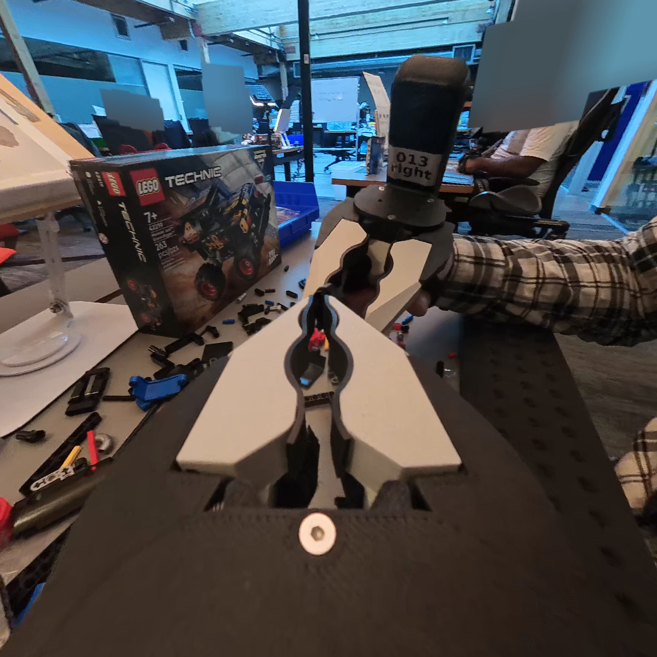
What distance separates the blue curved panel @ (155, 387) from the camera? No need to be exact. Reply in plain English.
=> Maybe 28 cm.
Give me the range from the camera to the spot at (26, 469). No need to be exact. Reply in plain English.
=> Depth: 22 cm.
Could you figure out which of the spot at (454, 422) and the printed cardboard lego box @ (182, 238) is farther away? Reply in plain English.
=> The printed cardboard lego box @ (182, 238) is further away.
